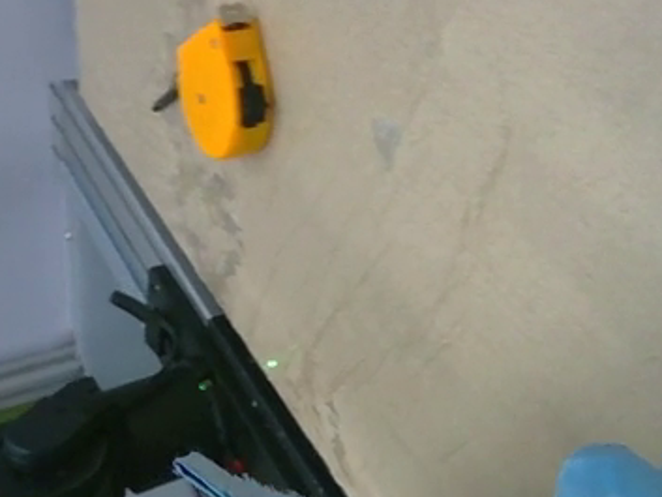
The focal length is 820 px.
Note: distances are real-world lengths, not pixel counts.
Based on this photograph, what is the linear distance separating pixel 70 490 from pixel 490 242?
0.853 feet

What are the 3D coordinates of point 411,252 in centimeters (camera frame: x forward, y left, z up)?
(29.7, -2.9, -0.2)

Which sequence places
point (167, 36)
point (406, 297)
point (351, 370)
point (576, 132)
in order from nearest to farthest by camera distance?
point (576, 132) < point (406, 297) < point (351, 370) < point (167, 36)

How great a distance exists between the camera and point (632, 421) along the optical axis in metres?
0.222

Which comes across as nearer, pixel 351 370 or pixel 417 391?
pixel 417 391

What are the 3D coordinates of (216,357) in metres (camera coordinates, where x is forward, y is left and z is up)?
(0.473, 0.067, -0.064)

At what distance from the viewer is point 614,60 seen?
0.204 m

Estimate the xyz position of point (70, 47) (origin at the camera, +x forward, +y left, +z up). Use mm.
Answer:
(615, 193, 147)

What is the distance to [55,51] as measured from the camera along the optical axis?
612 mm

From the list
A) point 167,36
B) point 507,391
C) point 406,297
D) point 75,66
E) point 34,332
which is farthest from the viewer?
point 34,332

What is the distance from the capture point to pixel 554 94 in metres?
0.223

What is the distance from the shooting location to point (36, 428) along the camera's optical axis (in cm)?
41.1

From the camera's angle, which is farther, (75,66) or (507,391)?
(75,66)

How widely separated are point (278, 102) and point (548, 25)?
0.157 metres

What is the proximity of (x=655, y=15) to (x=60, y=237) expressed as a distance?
2.041 ft

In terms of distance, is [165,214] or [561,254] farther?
[165,214]

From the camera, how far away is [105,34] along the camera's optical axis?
526 millimetres

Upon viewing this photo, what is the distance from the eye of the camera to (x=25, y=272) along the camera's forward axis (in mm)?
730

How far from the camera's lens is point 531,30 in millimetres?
225

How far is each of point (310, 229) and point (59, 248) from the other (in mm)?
443

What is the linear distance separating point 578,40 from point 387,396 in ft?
0.564

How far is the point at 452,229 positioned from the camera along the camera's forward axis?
0.893ft

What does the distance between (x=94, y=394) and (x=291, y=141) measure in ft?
0.620
